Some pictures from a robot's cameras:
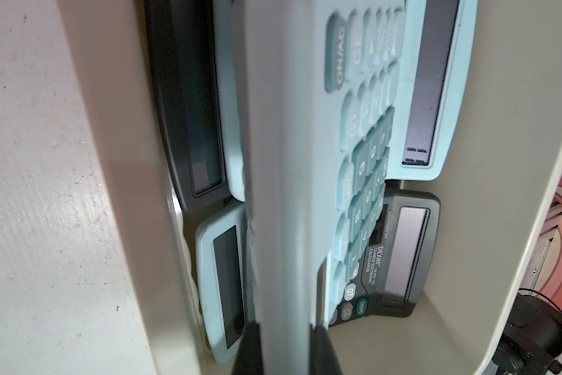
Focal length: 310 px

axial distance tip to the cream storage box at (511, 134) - 5.3 inches
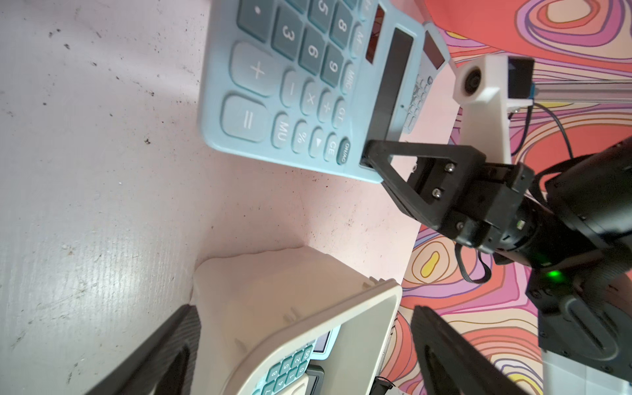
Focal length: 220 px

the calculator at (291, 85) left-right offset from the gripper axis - 0.6 inches to the left
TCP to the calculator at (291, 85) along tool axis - 2.6 inches
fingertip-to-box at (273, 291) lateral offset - 1.5 inches to the left
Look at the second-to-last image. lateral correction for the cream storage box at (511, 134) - right
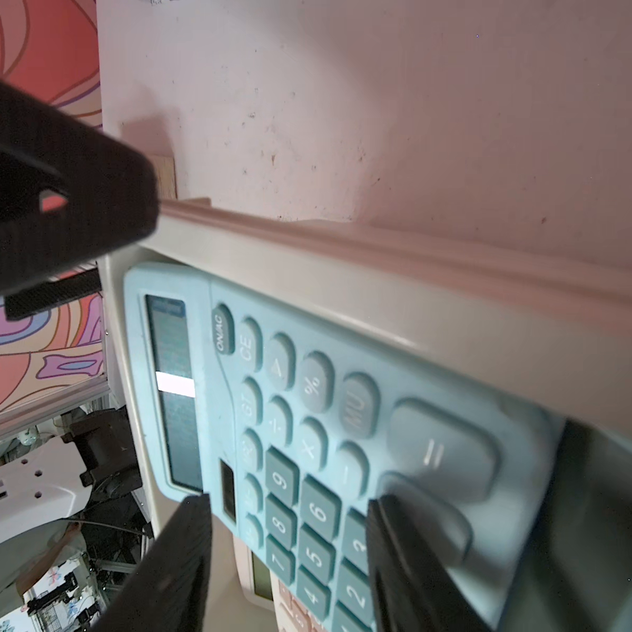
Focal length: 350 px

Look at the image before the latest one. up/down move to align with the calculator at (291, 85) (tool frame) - 3.3 inches up
